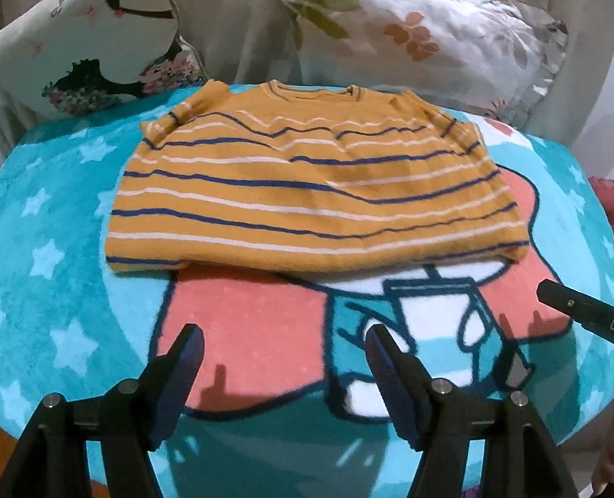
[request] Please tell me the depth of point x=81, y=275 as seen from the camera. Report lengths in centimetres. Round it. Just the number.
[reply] 21
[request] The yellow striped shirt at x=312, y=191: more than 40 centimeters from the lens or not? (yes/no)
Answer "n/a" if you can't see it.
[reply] No
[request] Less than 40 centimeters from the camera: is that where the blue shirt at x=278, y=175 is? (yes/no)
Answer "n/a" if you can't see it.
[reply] n/a
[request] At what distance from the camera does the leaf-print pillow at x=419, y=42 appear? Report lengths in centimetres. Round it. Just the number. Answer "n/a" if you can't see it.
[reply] 30
